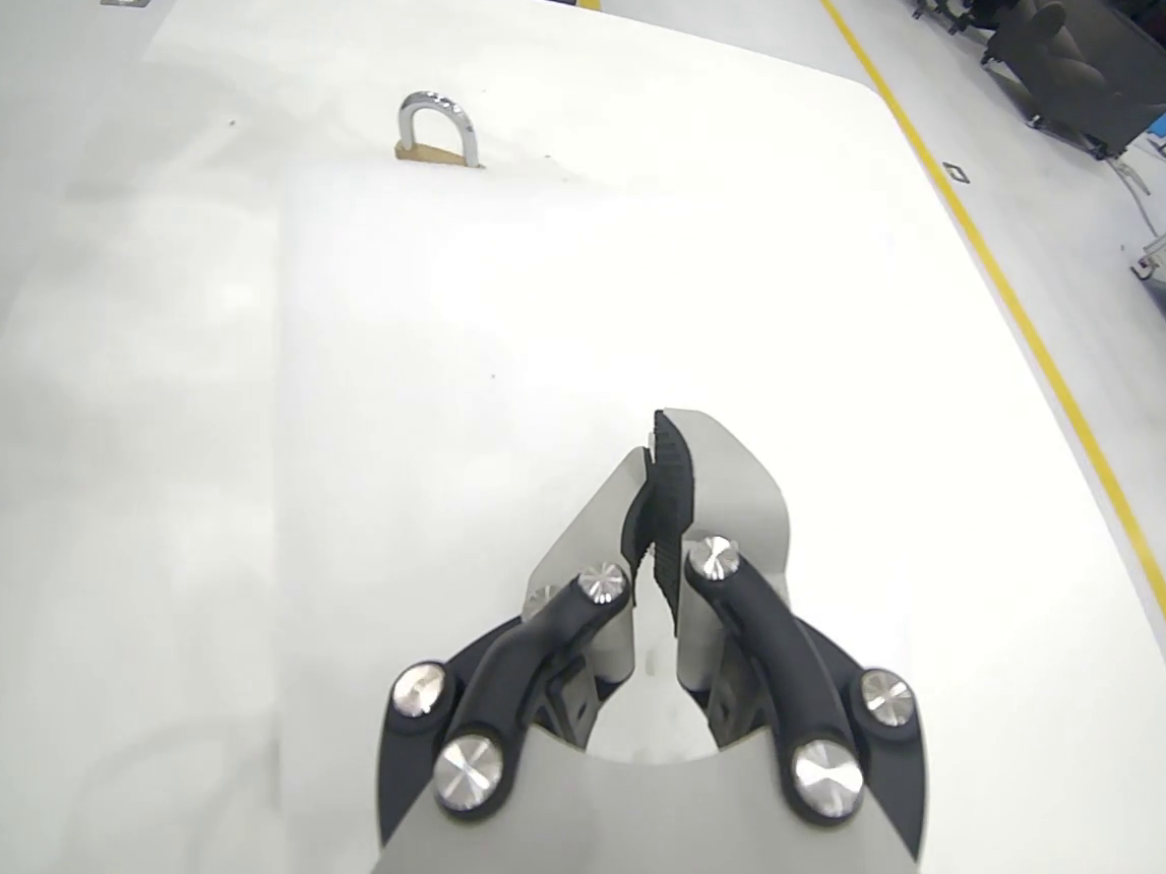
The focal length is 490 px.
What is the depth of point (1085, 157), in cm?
292.0
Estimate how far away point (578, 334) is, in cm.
25.3
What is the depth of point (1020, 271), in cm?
192.7
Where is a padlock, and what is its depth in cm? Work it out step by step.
Position in the image: (411, 152)
Opposite edges: (399, 123), (473, 131)
Size in pixels = √((473 - 399)² + (131 - 123)²) = 74 px
True size ≈ 4.3 cm
Distance from the camera = focal length · true size / size in pixels = 490 · 4.3 / 74 = 28.5 cm
